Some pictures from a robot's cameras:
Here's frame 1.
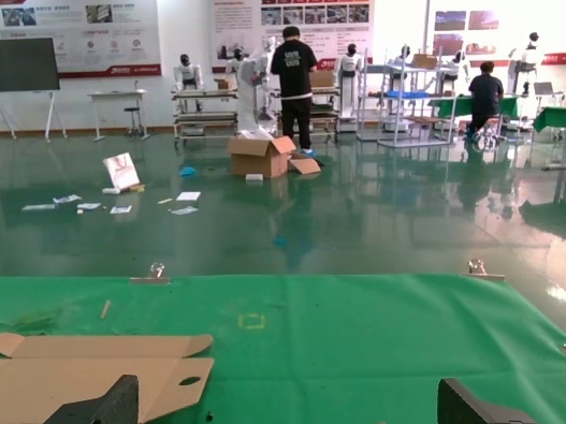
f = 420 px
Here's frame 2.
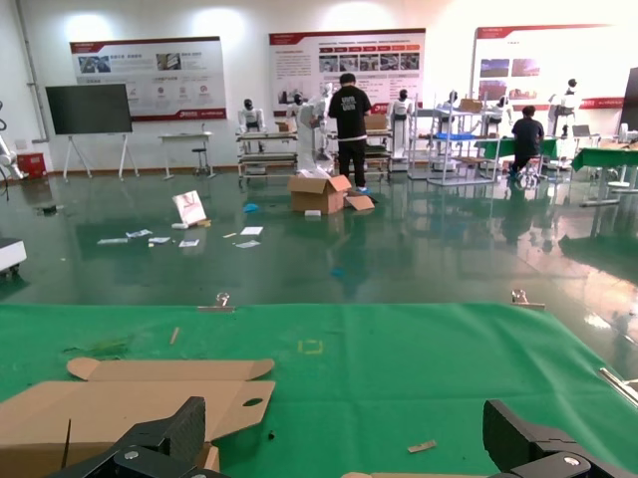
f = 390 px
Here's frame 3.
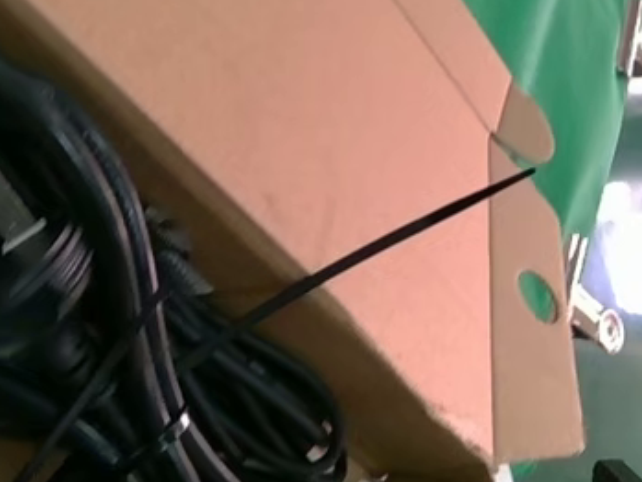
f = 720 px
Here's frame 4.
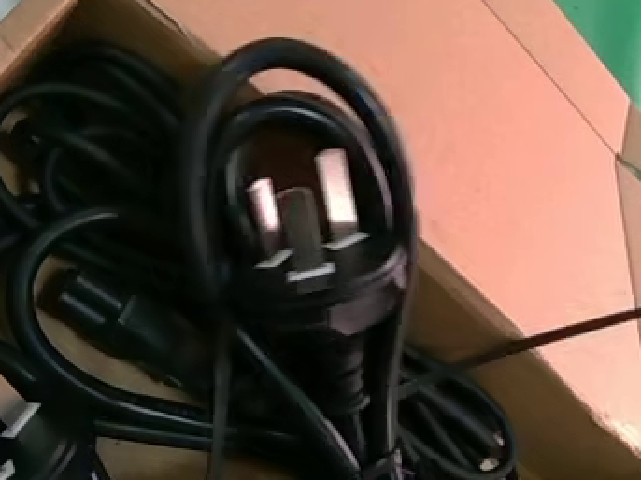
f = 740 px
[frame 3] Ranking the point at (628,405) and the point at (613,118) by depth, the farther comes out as the point at (628,405).
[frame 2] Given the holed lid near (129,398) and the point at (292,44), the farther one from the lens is the point at (292,44).
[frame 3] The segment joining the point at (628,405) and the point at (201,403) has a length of 2.38 metres.
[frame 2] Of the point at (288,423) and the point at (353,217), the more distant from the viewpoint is the point at (353,217).
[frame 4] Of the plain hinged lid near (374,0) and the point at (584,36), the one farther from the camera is the point at (584,36).
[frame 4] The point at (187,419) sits 0.19 metres from the camera.
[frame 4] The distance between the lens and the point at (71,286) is 0.18 metres.
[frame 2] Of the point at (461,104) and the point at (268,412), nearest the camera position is the point at (268,412).
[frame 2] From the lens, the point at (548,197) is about 5.71 metres away.
